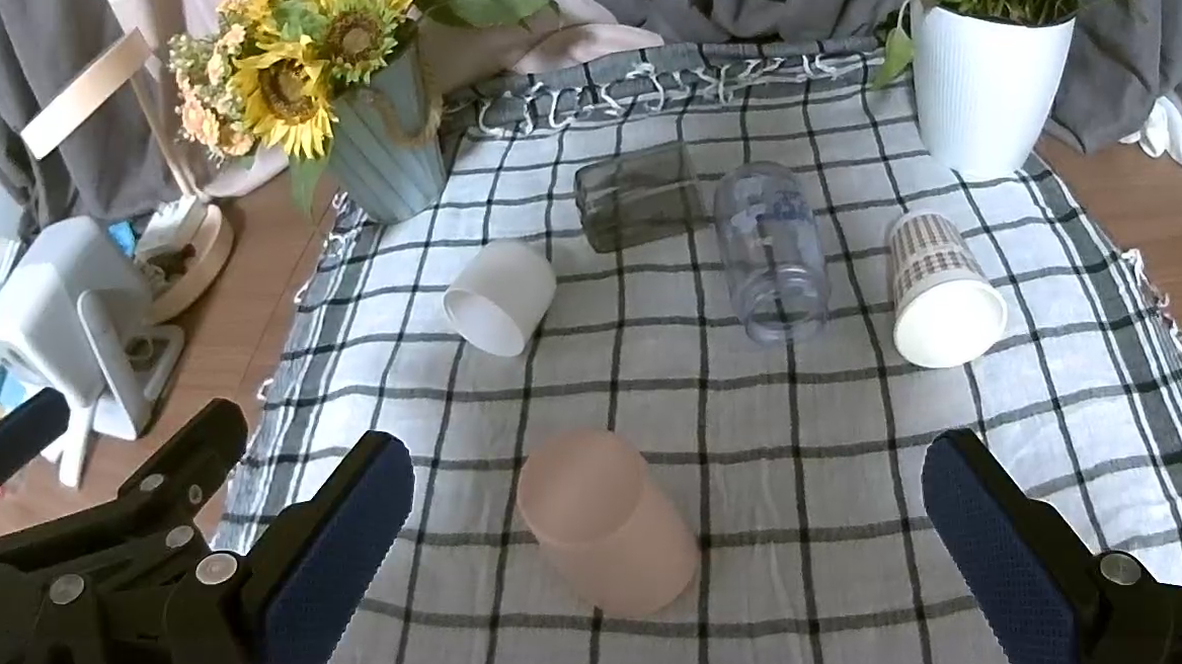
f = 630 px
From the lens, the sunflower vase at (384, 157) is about 20.4 inches away.
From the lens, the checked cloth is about 10.7 inches away.
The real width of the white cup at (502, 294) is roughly 2.5 inches.
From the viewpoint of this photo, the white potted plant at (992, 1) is 17.0 inches away.
